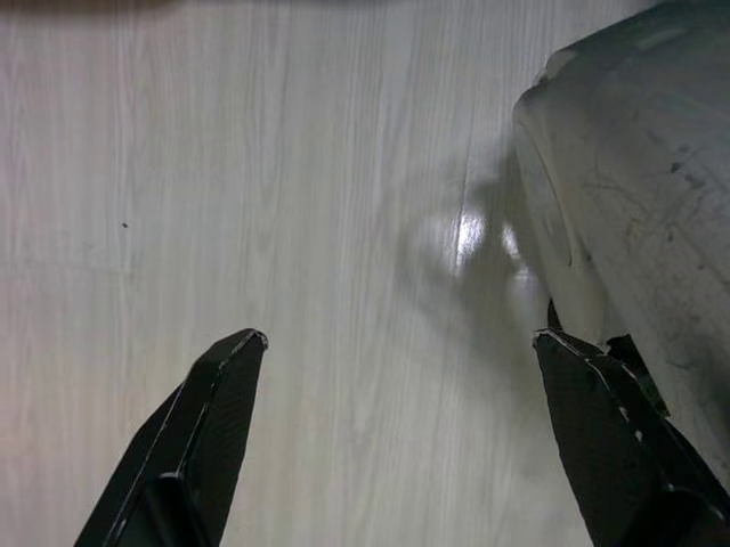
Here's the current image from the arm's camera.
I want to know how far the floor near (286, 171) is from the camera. Roughly 20.9in from the viewpoint.
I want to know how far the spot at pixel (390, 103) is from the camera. Roughly 19.5in from the viewpoint.
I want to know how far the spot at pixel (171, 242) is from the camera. Roughly 22.8in from the viewpoint.
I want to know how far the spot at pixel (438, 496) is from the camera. Roughly 20.4in from the viewpoint.
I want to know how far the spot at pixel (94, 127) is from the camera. Roughly 23.6in from the viewpoint.
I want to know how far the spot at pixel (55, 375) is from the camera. Roughly 25.4in from the viewpoint.
